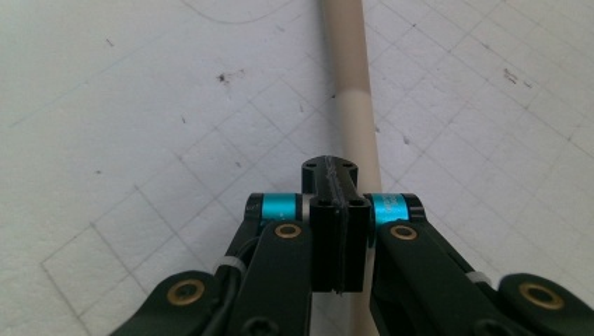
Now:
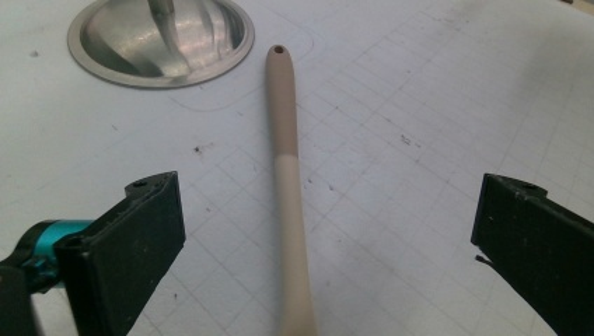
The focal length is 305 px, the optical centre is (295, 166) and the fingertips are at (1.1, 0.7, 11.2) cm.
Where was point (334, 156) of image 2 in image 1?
[410, 95]
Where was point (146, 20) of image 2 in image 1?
out of view
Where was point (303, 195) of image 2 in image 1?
[377, 149]
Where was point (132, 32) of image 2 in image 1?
out of view
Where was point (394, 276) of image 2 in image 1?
[493, 270]
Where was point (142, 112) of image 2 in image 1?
[146, 22]
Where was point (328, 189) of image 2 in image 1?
[402, 143]
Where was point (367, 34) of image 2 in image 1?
out of view
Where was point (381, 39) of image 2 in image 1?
out of view
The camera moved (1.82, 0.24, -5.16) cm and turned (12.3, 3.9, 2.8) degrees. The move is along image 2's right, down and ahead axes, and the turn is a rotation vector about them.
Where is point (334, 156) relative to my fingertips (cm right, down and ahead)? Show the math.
Match in image 1: (410, 95)
Lens distortion: small
Corrected for the turn = (410, 95) rotated by (-12.3, -3.9, -2.8) degrees = (382, 158)
Shift in x = 382 - 334 = 48 px
Pixels from centre = 382 - 295 = 87 px
Depth = (focal length × move right - pixels from centre × move ahead) / shift = (305 × 1.82 - 87 × (-5.16)) / 48 = (555.1 - (-448.92)) / 48 = 1004.02 / 48 = 20.9 cm
Right of the camera = (x - centre x) × depth / focal length = (334 - 295) × 20.9 / 305 = 2.7 cm
Down from the camera = (y - centre y) × depth / focal length = (156 - 166) × 20.9 / 305 = -0.7 cm
From the fingertips = (right, down, depth) - fingertips = (2.7, -0.7, 20.9) - (1.1, 0.7, 11.2) = (1.6, -1.4, 9.7) cm
Would the fingertips close on that exact spot? no
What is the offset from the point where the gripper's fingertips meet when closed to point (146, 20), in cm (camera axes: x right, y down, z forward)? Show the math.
Match in image 1: out of view, so can't triangulate
Depth ≈ 25.3 cm
Right of the camera ≈ -12.6 cm
Down from the camera ≈ -12.3 cm
From the fingertips = (right, down, depth) - fingertips = (-12.6, -12.3, 25.3) - (1.1, 0.7, 11.2) = (-13.7, -13.0, 14.1) cm
Would the fingertips close on that exact spot? no
